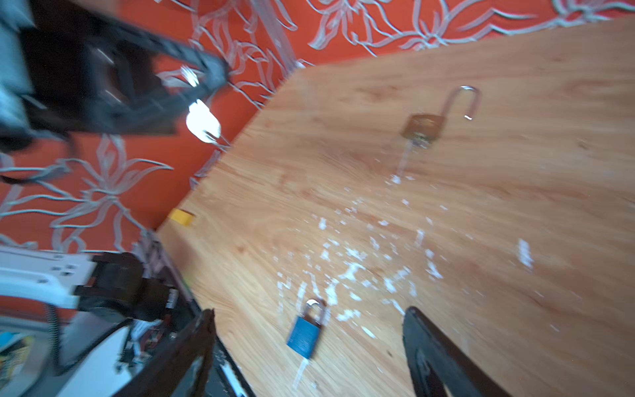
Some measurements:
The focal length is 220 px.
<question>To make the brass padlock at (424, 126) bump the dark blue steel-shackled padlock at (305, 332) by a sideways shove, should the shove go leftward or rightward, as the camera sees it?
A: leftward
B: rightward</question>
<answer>A</answer>
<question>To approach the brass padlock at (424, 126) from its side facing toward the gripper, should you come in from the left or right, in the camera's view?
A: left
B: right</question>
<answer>A</answer>
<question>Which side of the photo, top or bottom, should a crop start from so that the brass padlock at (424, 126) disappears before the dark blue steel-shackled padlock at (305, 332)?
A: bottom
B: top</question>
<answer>B</answer>
